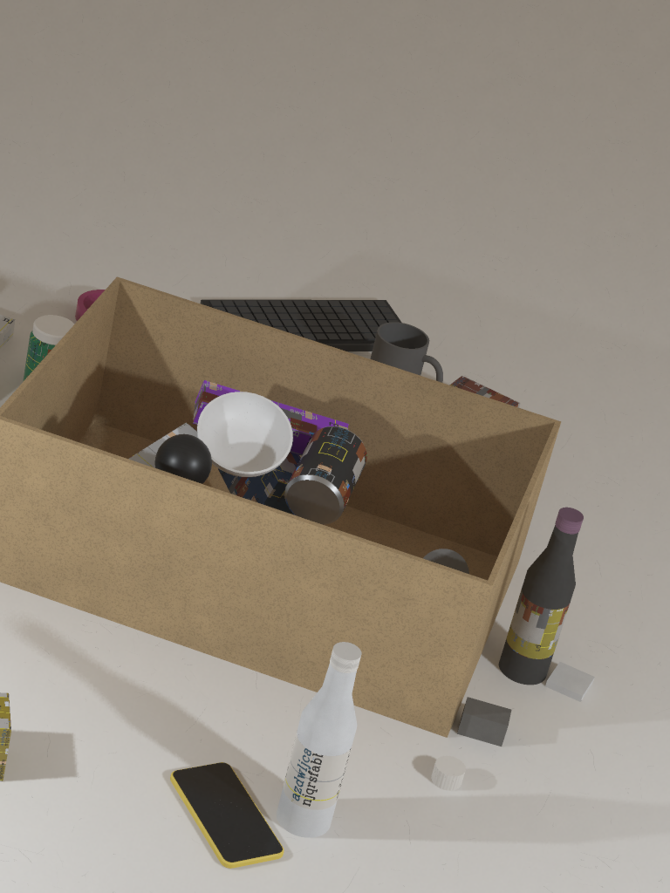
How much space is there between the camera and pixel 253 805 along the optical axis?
7.996ft

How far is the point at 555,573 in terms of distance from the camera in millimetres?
2656

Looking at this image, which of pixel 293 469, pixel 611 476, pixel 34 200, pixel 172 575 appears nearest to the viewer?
pixel 172 575

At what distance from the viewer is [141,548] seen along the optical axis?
2611mm

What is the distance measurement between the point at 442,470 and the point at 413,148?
1.22m

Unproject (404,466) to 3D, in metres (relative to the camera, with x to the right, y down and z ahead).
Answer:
(0.089, 0.026, 2.926)

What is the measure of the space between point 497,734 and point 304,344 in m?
0.58

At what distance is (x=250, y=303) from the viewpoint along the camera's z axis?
11.026 feet

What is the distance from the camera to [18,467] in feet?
8.55

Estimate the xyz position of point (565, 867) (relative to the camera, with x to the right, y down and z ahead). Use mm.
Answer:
(251, 458, 2469)

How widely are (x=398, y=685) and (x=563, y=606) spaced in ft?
0.75

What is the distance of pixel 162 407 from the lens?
9.797ft

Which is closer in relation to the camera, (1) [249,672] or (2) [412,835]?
(2) [412,835]

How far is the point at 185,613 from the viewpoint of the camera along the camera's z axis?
263.7 cm

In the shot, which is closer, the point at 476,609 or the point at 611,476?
the point at 476,609

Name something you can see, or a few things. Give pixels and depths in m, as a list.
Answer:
- phone (227, 814): 2.416 m
- bottle (543, 604): 2.671 m

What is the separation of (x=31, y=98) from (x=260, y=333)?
1130mm

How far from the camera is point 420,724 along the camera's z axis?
2.62m
